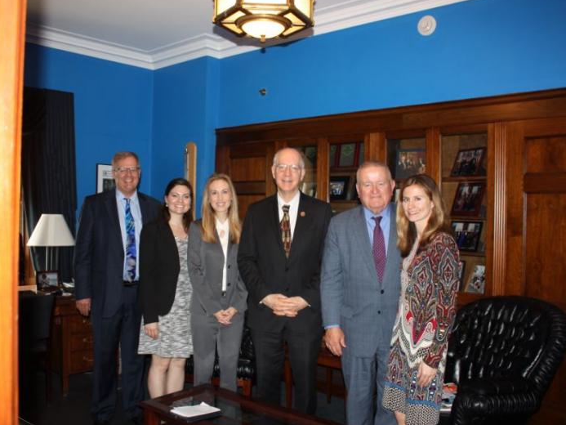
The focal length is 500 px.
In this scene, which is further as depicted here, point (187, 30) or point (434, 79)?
point (187, 30)

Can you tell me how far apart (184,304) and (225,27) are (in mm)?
1727

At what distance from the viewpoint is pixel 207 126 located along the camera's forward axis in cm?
547

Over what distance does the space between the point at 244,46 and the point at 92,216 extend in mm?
2705

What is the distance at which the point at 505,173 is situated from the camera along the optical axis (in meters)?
3.61

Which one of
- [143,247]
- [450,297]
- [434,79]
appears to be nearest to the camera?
[450,297]

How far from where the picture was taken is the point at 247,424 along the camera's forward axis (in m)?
2.40

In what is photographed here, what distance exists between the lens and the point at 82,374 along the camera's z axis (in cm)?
486

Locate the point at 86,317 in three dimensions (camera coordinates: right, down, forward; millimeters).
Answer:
(-1777, 947, 4482)

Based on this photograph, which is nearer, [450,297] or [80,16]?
[450,297]

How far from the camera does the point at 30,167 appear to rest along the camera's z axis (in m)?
4.91

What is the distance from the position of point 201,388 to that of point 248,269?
728 millimetres

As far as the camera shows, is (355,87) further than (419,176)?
Yes

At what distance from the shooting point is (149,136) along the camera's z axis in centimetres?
603

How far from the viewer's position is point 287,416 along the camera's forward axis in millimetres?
2415

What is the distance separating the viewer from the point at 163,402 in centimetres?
261

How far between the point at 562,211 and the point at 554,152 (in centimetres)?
40

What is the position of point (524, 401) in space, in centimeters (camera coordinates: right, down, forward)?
(122, 96, 259)

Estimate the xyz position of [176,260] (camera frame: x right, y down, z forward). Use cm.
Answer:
(-69, 31, 321)

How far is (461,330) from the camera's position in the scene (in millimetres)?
3184

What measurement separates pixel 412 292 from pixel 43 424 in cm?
285

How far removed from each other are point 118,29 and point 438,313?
14.2 ft

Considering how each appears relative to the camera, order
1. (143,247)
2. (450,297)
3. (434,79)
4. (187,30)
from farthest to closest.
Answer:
(187,30), (434,79), (143,247), (450,297)
